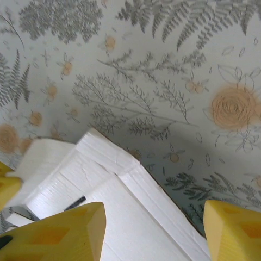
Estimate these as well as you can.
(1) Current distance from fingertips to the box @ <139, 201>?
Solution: 0.053 meters
